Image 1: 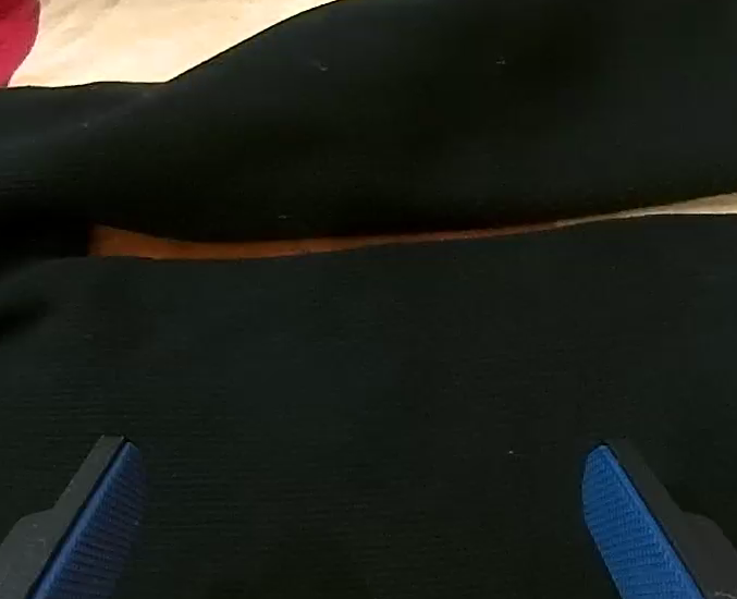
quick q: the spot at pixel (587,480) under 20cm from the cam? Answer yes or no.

Yes.

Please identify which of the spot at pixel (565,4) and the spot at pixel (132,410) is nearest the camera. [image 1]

The spot at pixel (132,410).

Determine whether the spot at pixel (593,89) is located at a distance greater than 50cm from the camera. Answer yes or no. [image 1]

No.

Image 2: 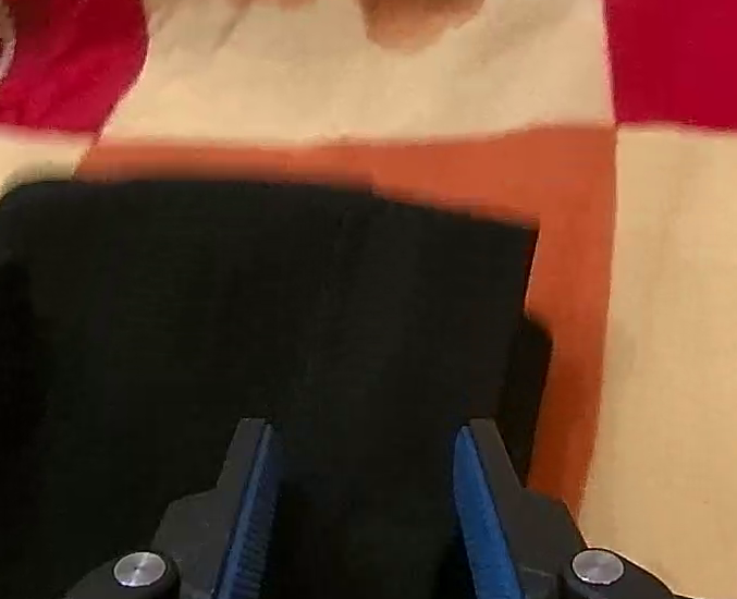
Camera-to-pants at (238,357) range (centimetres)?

16.8cm.

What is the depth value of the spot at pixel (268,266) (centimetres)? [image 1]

18.2cm.

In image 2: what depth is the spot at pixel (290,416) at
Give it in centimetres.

15.9cm.

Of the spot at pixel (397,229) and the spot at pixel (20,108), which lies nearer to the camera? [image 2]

The spot at pixel (397,229).

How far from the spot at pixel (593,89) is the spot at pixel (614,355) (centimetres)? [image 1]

9.5cm.

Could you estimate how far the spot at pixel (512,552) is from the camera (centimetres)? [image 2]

8.5cm.

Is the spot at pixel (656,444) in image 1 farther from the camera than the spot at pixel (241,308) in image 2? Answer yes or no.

No.

